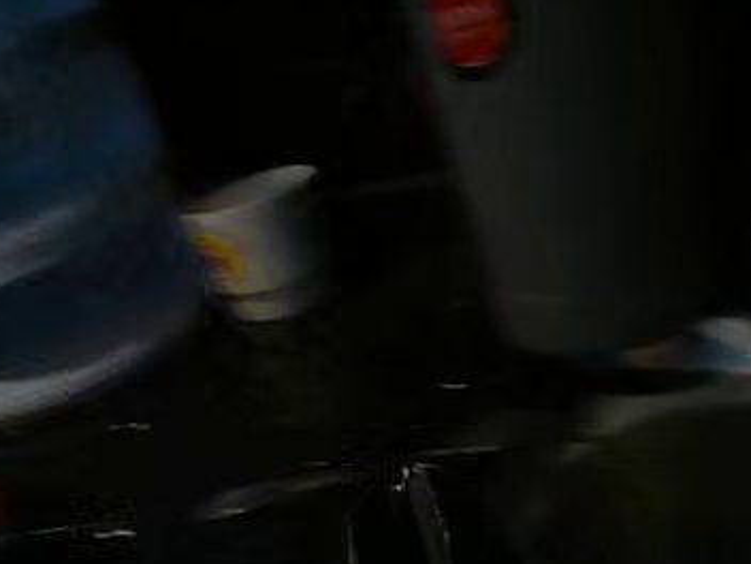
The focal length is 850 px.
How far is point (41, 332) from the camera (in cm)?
56.9
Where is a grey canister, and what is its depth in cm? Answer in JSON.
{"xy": [577, 112], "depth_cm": 33.1}
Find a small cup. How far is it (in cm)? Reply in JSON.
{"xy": [257, 242], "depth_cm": 53.0}
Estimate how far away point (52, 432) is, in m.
0.523
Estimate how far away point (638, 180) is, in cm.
34.4
